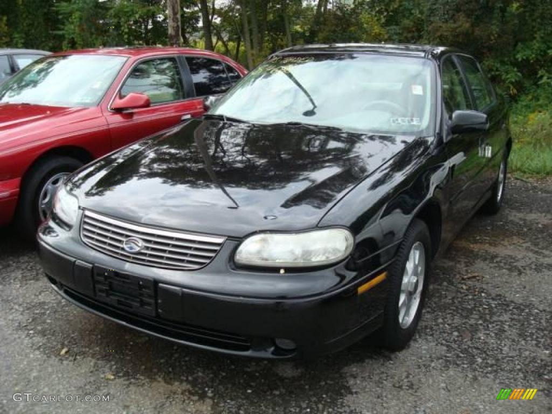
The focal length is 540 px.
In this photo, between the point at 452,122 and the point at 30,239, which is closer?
the point at 452,122

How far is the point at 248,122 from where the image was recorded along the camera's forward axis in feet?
11.7

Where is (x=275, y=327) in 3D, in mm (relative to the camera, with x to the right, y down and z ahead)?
(-3, 494, 2221)

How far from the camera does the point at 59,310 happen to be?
10.7 ft

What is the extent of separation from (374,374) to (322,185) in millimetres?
982

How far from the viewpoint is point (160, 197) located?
255 cm

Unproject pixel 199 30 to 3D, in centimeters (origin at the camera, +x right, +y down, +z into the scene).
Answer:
(-266, -610, 1878)

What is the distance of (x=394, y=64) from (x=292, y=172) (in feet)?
4.70

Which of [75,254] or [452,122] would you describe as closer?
[75,254]

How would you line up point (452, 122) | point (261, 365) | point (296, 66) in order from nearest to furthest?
point (261, 365) → point (452, 122) → point (296, 66)

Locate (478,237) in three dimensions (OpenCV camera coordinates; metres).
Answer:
(1.77, 0.27, 4.73)

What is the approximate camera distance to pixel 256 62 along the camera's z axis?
53.4ft

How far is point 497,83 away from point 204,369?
9.94m

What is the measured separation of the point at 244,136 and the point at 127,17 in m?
12.6

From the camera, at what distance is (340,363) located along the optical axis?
2.78m

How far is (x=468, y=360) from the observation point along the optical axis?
9.28 ft

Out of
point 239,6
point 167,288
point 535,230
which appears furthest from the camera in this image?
point 239,6

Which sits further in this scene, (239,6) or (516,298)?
(239,6)

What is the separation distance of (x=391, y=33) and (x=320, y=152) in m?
10.6

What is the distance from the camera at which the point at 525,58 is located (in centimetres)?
1050

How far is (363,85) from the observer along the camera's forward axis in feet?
11.7

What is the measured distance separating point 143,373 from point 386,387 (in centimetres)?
118

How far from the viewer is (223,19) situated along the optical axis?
18.1m
